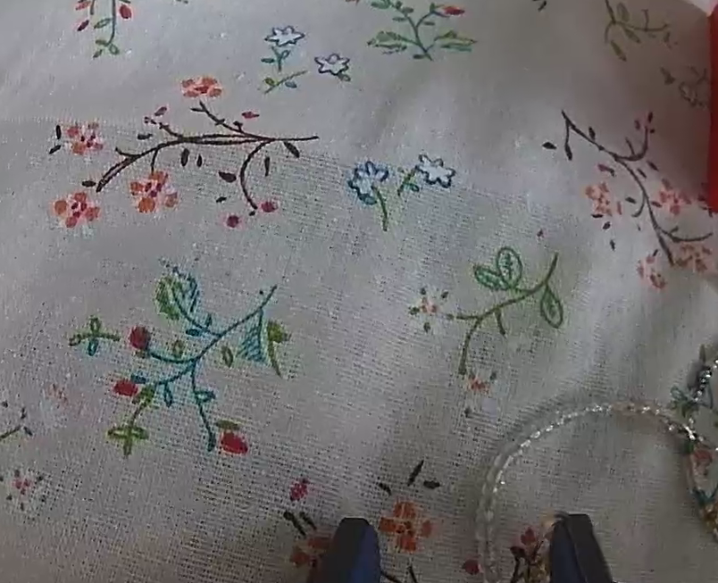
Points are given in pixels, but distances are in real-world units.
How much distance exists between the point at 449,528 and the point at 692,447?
60 mm

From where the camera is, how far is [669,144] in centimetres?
17.1

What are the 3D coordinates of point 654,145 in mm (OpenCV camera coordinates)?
(81, -43, 169)

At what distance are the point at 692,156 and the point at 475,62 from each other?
6.9cm

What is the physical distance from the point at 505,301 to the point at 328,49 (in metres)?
0.09

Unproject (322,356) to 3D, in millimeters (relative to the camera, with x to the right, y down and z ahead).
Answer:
(-7, 13, 132)

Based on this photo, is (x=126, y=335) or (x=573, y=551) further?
(x=126, y=335)

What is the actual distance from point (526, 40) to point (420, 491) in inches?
5.13

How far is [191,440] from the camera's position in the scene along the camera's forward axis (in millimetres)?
122

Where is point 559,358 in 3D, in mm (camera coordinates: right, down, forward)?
(44, 14, 138)

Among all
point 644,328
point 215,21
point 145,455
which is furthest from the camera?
point 215,21

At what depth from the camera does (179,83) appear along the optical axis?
160 mm

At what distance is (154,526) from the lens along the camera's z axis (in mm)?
113

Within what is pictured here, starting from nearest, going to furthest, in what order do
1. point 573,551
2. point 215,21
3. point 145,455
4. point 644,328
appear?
point 573,551
point 145,455
point 644,328
point 215,21

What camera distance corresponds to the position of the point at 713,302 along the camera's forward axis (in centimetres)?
14.9

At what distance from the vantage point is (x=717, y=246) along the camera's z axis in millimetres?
158

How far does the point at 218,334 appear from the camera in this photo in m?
0.13

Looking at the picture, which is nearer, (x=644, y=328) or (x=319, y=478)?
(x=319, y=478)

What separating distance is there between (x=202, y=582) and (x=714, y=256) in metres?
0.15

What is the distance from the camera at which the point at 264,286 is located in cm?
13.7

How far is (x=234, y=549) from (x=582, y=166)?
0.12 metres

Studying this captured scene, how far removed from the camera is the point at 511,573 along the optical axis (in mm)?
117
